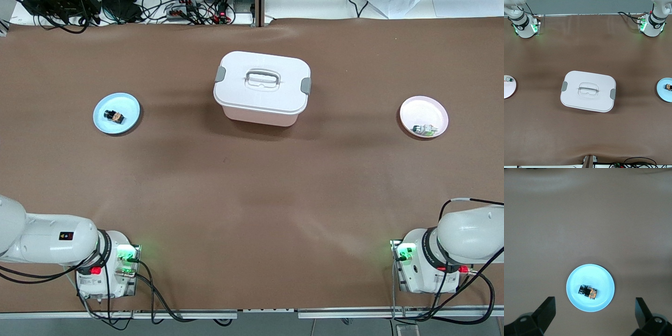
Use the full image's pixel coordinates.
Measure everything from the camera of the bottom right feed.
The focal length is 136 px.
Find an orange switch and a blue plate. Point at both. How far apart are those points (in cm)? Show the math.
Orange switch: at (588, 291), depth ≈ 50.6 cm
Blue plate: at (602, 280), depth ≈ 52.9 cm
Offset across the image ≈ 6.8 cm
Depth offset = 52.9 - 50.6 = 2.3 cm
Straight-line distance = sqrt(offset across the image^2 + depth offset^2) = sqrt(6.8^2 + 2.3^2) = 7.2 cm
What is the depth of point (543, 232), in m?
0.537
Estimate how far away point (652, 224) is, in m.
0.521
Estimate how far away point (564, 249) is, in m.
0.536
